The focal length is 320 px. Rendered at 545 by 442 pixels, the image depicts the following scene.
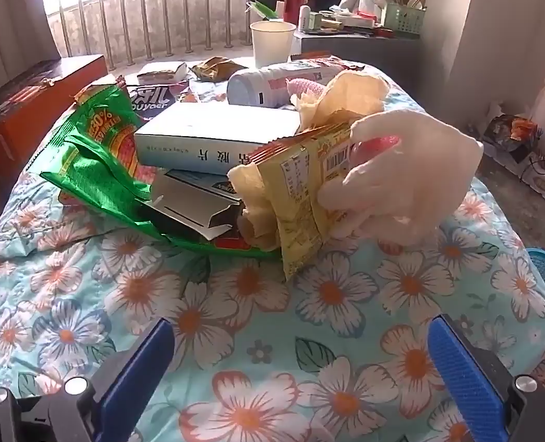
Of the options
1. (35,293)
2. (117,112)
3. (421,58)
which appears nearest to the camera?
(35,293)

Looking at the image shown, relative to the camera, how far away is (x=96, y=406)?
64 mm

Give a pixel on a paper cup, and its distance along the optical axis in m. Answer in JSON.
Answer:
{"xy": [271, 43], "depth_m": 0.447}

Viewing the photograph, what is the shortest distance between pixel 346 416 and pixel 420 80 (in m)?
1.548

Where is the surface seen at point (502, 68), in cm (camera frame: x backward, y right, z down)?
(-114.5, 111.6, -78.4)

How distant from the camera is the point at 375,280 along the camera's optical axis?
239 mm

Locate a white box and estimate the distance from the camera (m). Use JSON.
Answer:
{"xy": [212, 136], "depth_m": 0.226}

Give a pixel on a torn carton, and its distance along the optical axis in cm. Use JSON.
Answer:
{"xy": [191, 208], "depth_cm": 22.5}

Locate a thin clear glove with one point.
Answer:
[404, 172]

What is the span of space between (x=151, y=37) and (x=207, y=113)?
7.325ft

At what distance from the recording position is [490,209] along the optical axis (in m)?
0.294

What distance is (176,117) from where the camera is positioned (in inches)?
10.03

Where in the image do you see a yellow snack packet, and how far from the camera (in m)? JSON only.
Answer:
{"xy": [305, 198], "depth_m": 0.217}

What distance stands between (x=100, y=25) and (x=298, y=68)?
86.36 inches

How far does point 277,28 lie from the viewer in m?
0.471

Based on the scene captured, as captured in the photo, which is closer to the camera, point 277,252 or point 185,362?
point 185,362

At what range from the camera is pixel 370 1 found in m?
1.076

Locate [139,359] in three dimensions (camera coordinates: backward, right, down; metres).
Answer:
(-0.086, -0.042, 0.042)

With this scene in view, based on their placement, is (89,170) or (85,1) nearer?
(89,170)

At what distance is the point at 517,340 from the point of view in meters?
0.192

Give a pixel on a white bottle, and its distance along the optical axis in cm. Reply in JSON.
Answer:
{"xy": [279, 84], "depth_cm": 35.5}

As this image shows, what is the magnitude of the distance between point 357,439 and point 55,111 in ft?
3.589

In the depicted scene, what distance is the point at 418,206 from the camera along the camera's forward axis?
0.831 ft
